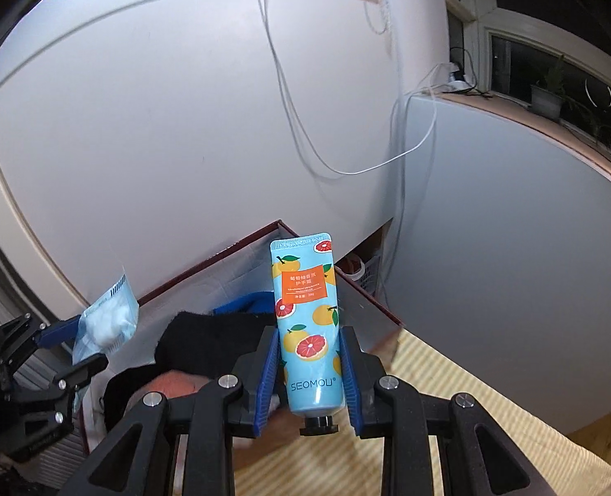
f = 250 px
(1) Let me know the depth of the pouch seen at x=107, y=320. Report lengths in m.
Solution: 0.14
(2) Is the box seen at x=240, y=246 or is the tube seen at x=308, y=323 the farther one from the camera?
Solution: box
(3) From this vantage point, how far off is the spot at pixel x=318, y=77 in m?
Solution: 0.29
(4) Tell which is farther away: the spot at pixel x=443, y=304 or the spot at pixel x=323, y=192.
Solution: spot at pixel x=443, y=304
